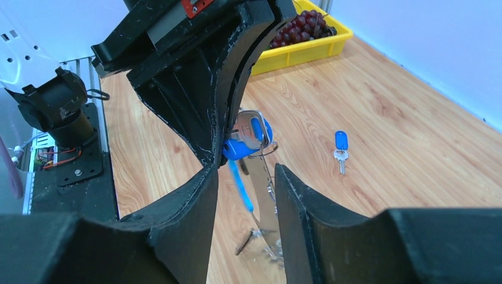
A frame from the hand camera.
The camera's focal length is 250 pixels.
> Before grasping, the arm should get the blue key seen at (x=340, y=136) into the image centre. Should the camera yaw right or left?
right
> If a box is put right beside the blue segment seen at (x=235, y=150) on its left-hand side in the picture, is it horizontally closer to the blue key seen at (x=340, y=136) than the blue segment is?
no
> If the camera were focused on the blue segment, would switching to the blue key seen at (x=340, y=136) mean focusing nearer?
no
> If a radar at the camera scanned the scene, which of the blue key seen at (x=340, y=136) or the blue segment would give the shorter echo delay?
the blue segment
